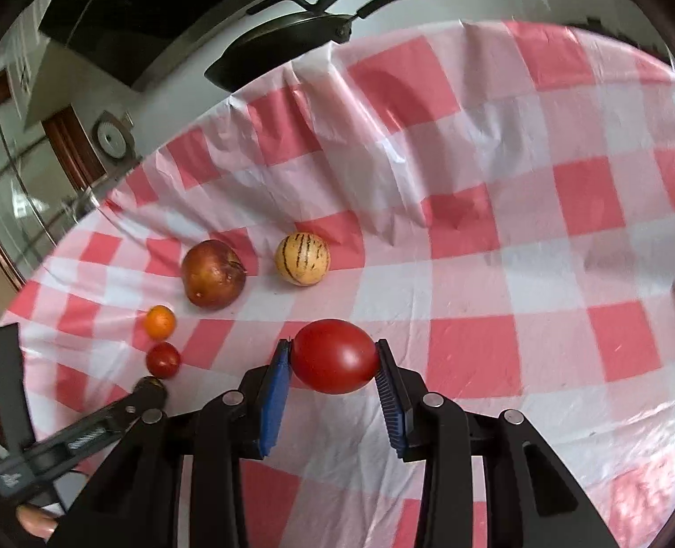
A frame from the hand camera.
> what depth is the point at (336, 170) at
roughly 7.5 inches
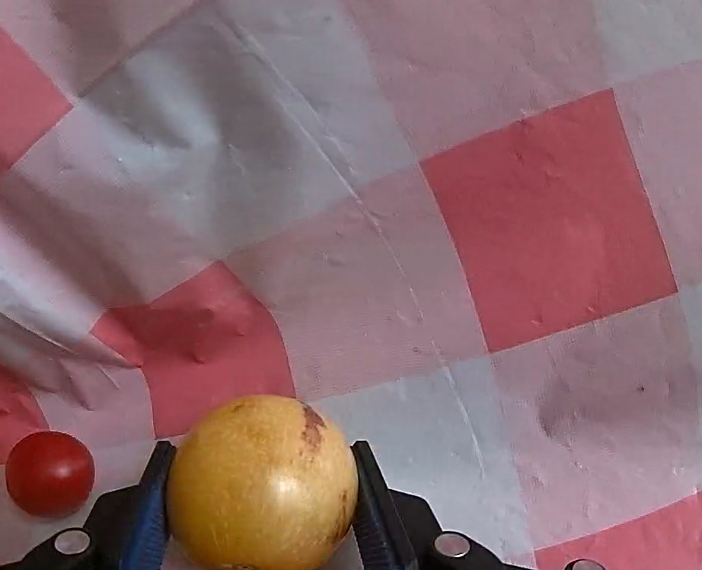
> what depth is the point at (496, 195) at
roughly 4.5 inches
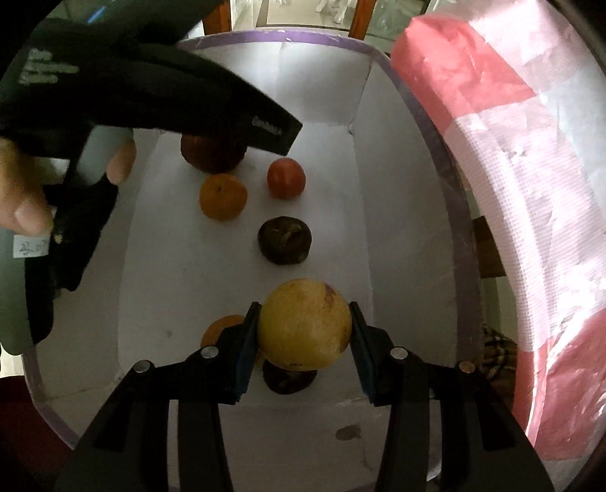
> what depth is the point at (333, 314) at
roughly 3.8 inches
